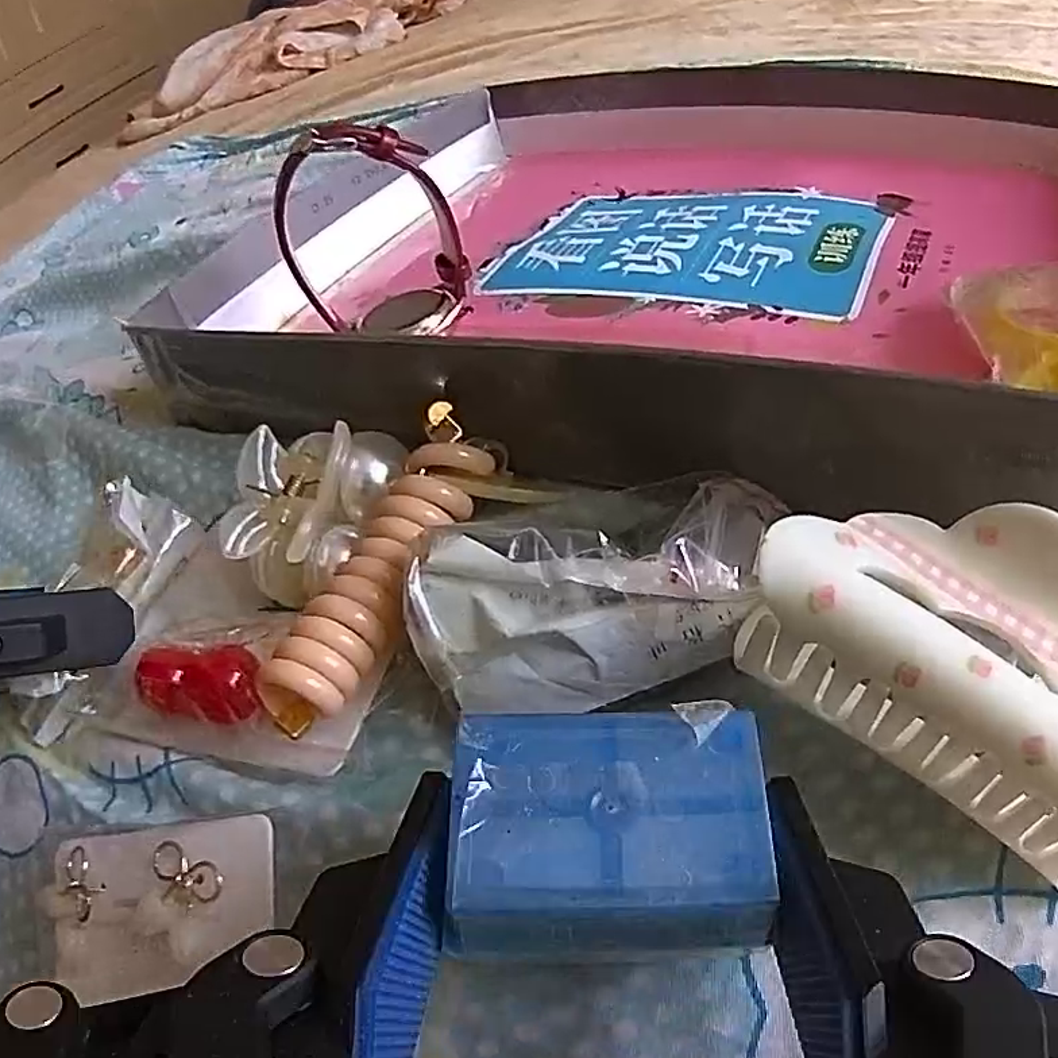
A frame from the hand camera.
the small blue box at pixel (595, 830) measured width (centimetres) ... 3.9
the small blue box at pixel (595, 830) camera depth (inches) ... 3.9
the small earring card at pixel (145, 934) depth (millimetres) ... 123
